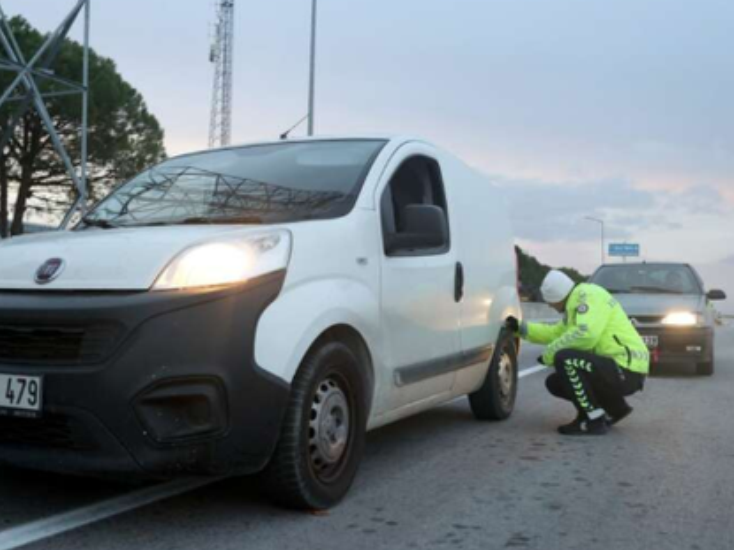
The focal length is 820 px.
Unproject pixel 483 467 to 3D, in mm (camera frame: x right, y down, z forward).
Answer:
(629, 1038, 4426)

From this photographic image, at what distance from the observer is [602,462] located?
4.66 m

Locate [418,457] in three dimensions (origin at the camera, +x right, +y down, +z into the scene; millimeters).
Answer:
(291, 1033, 4659)

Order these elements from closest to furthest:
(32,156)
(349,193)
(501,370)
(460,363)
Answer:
(349,193) < (460,363) < (501,370) < (32,156)

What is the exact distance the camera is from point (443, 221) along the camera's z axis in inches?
161

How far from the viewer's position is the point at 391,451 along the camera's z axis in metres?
4.79

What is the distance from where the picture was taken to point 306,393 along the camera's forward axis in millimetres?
3301

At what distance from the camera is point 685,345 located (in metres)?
9.54

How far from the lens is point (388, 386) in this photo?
158 inches

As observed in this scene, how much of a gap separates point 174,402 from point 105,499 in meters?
0.87

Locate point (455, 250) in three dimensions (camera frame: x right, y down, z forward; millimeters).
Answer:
(530, -148, 4919)

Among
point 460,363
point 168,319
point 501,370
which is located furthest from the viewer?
point 501,370

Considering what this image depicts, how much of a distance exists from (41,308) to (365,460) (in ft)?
6.95

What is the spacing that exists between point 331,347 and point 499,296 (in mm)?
2599

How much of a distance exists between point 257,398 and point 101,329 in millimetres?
616

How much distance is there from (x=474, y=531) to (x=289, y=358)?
1.01 m

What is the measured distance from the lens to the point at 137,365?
9.46ft

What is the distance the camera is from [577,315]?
567 centimetres

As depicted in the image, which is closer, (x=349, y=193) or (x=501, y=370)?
(x=349, y=193)

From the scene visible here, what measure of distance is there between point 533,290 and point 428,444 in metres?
2.89

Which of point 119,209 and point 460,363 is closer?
point 119,209

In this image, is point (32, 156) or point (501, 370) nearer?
point (501, 370)

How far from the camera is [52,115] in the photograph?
27533 mm
